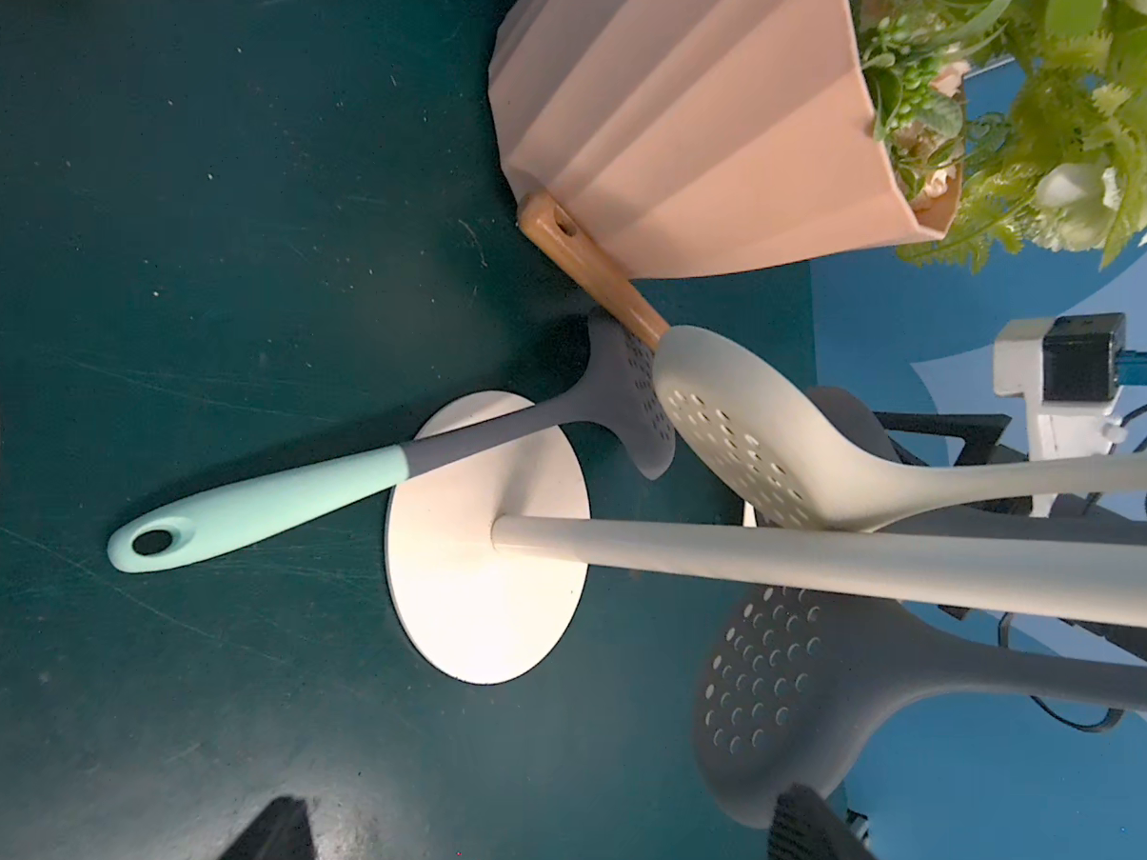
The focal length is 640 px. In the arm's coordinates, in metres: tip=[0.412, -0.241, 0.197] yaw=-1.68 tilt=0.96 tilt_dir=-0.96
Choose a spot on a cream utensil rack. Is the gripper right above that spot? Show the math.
Cream utensil rack: pixel (479, 542)
Where the gripper would land: (150, 642)
Gap right in the image ≈ 0.142 m
Gap up in the image ≈ 0.027 m
Image right, in the arm's axes = (cos(yaw), sin(yaw)) = (cos(-1.68), sin(-1.68)) = (-0.109, -0.994)
Image up, in the arm's axes = (-sin(yaw), cos(yaw)) = (0.994, -0.109)
Move = gap right · image right + gap up · image up = 0.142 · (-0.109, -0.994) + 0.027 · (0.994, -0.109) = (0.011, -0.144) m
Target = tip + move = (0.412, -0.241) + (0.011, -0.144) = (0.423, -0.385) m
Length of the move = √(0.011² + (-0.144)²) = 0.144 m
Lined up (within 0.02 m)? 0.144 ≥ 0.02, so no
